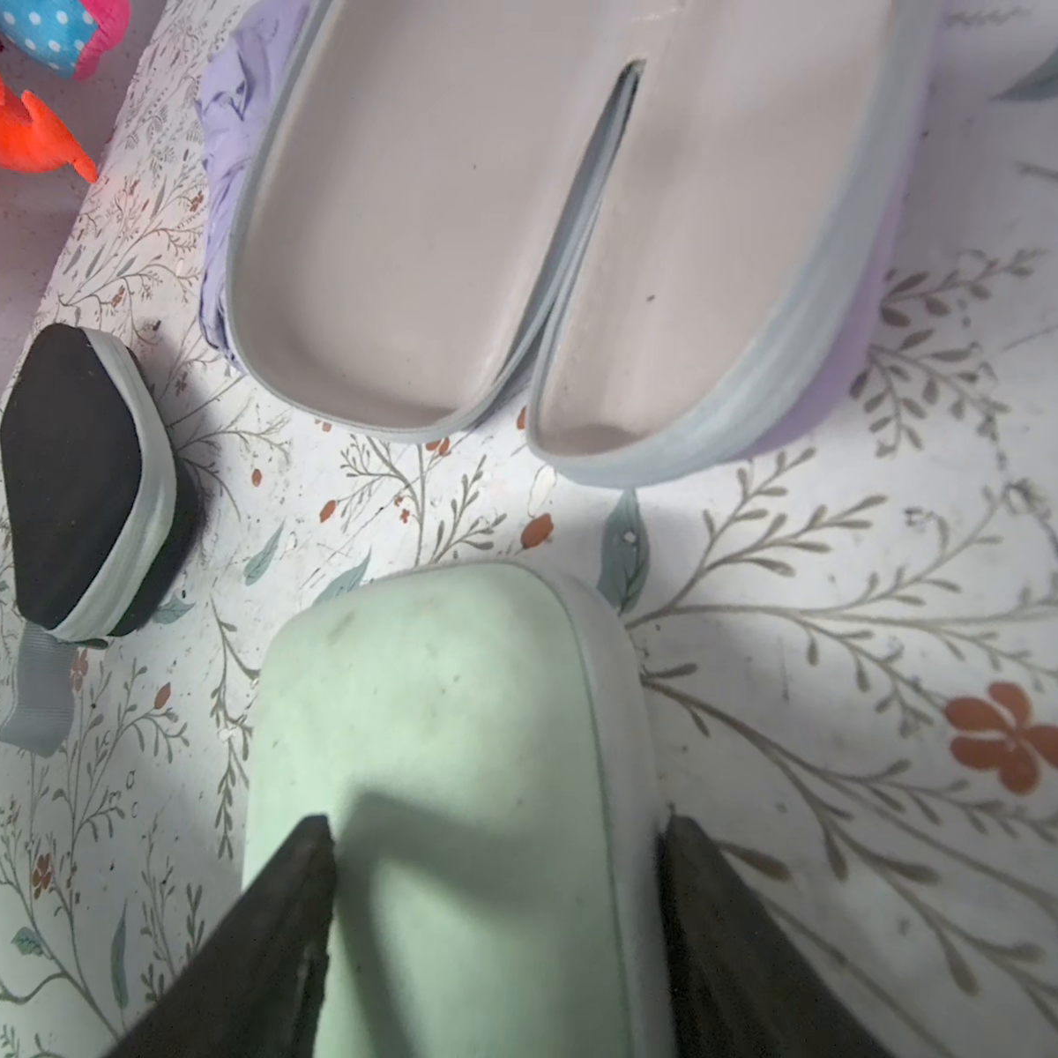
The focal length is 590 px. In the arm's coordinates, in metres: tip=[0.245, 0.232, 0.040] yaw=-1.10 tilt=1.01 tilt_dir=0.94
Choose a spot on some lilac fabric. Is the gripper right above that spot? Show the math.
Lilac fabric: at (242, 78)
Where the gripper would land: (500, 855)
Gap right in the picture ~ -0.095 m
Gap up in the picture ~ 0.228 m
Picture right, in the arm's axes = (cos(yaw), sin(yaw)) = (cos(-1.10), sin(-1.10)) = (0.454, -0.891)
Picture up, in the arm's axes = (-sin(yaw), cos(yaw)) = (0.891, 0.454)
Move = gap right * picture right + gap up * picture up = -0.095 * (0.454, -0.891) + 0.228 * (0.891, 0.454) = (0.160, 0.188) m
New position = tip + move = (0.245, 0.232) + (0.160, 0.188) = (0.405, 0.420) m
Distance to move = sqrt(0.160**2 + 0.188**2) = 0.247 m
Lined up (within 0.02 m)? 0.247 >= 0.02, so no
